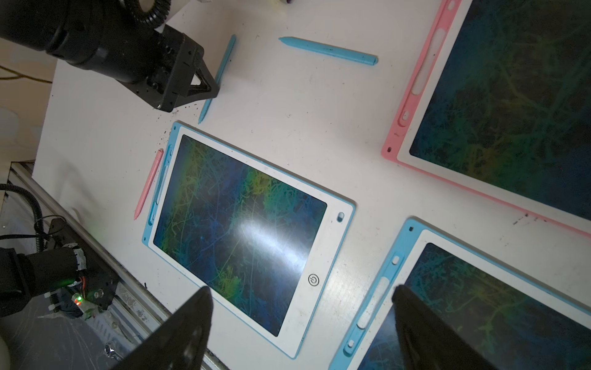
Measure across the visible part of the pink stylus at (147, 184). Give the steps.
Actual span: about 12.3 cm
Edges: (135, 219), (161, 148)
Apparent span = sqrt((161 - 135)^2 + (219 - 148)^2) = 76 px
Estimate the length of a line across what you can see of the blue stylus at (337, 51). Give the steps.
Actual span: about 12.1 cm
Edges: (279, 38), (377, 61)
Apparent span = sqrt((377 - 279)^2 + (61 - 38)^2) = 101 px
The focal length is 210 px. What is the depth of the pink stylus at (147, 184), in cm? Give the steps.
Depth = focal length * actual span / apparent span = 210 * 12.3 / 76 = 34.0 cm
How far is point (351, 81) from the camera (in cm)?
22.7
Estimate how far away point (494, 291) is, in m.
0.18
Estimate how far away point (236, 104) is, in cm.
27.4
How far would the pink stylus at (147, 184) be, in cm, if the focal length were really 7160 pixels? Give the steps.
Depth = focal length * actual span / apparent span = 7160 * 12.3 / 76 = 1158.8 cm
